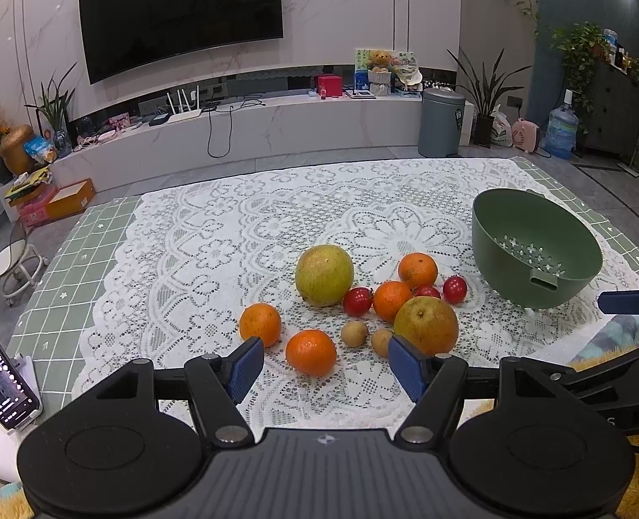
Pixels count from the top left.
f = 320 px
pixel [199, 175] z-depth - 5.5 ft.
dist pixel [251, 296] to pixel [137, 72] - 6.4 ft.
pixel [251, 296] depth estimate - 1.2 ft.
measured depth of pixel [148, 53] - 4.5 ft.
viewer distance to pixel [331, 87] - 5.6 ft.
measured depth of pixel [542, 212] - 1.3 ft.
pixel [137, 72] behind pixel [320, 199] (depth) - 3.0 ft.
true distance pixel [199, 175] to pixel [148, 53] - 2.8 ft.
